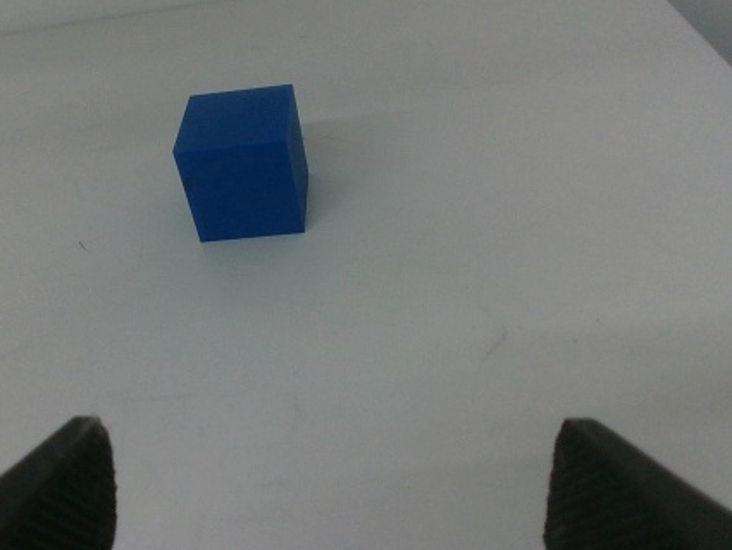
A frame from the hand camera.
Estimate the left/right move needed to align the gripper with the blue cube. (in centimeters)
Left by 2.8 cm.
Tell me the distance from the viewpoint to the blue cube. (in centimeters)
Approximately 33.3 cm.
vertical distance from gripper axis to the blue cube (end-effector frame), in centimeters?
Up by 0.3 cm.
